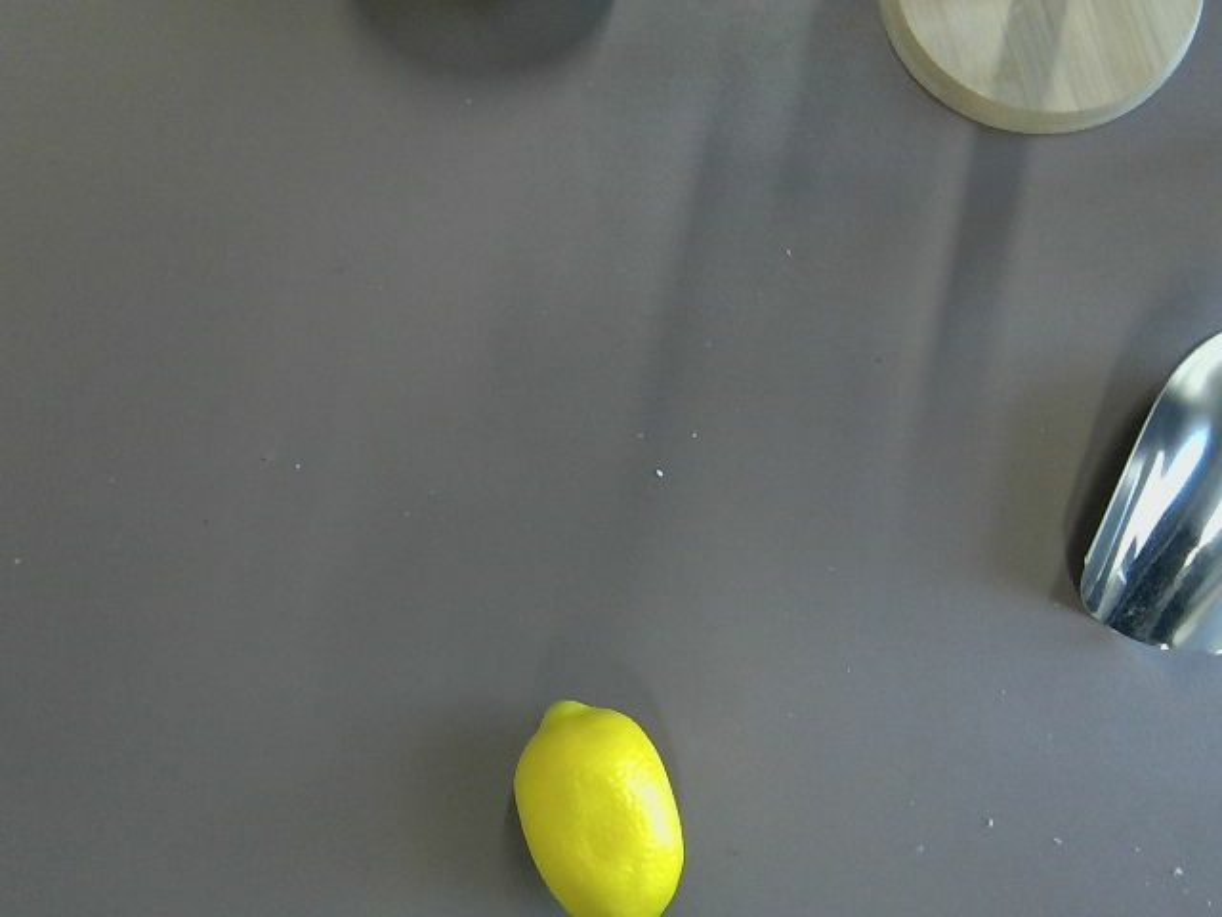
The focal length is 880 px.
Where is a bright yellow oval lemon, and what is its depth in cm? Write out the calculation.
Position in the image: (592, 784)
Edge pixels: (526, 832), (671, 791)
Size in pixels = √((671 − 526)² + (832 − 791)²) = 151 px
True size ≈ 5.8 cm
Depth = focal length × true size / size in pixels = 880 × 5.8 / 151 = 33.8 cm
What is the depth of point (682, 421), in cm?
40.7
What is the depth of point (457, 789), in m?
0.40
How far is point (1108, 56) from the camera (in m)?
0.41
